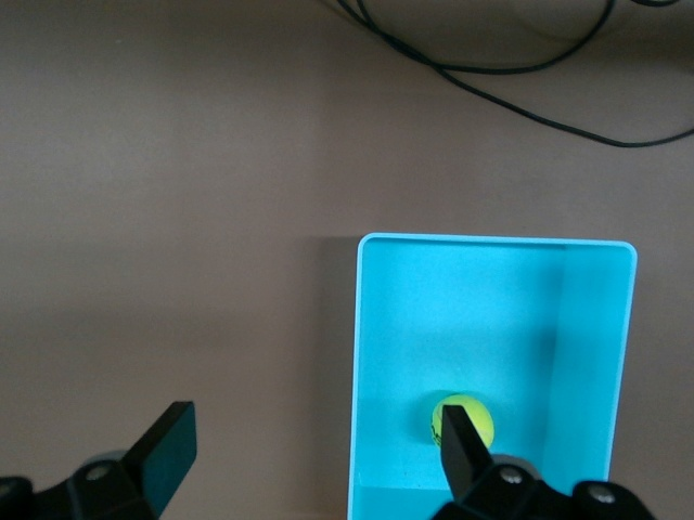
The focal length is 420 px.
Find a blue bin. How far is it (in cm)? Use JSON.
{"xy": [514, 324], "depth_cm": 46.7}
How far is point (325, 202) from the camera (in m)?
0.450
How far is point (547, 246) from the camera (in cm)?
45.1
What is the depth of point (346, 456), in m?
0.488
